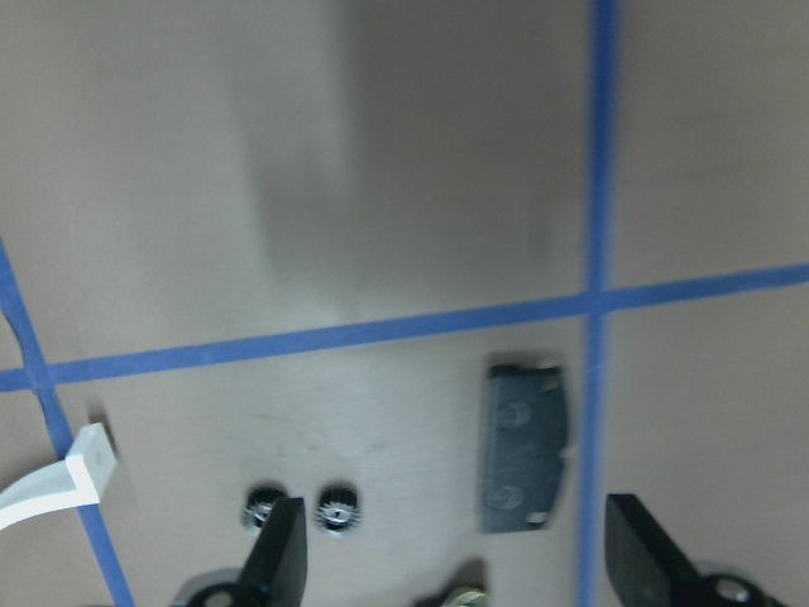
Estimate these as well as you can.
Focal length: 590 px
Prompt: How far is the fingertip position from the small dark toothed bearing gear at pixel (x=338, y=506), in inches? Leave out the unit.
Response: 5.2

